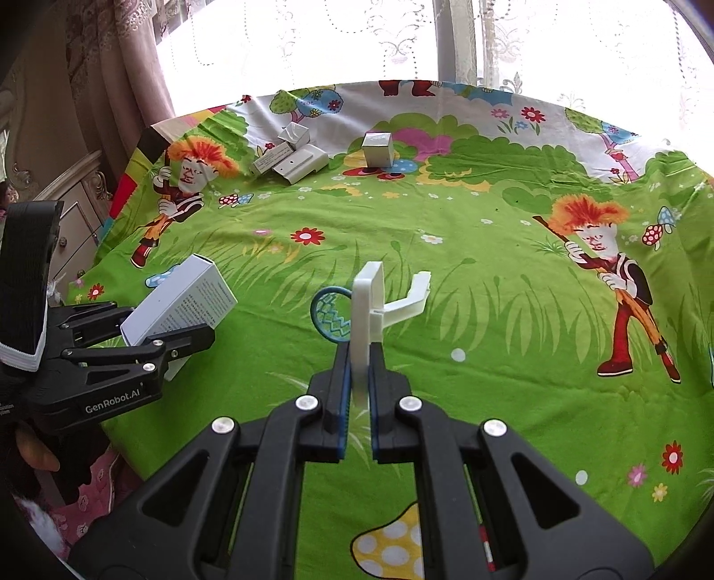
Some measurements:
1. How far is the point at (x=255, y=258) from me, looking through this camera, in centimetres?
around 26.6 centimeters
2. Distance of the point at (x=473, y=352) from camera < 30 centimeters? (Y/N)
Y
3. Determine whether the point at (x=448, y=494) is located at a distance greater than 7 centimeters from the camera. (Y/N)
N
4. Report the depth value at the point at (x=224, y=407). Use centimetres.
around 15.3 centimeters
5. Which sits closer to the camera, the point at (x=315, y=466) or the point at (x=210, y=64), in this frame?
the point at (x=315, y=466)
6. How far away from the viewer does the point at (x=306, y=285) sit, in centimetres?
around 22.7 centimeters
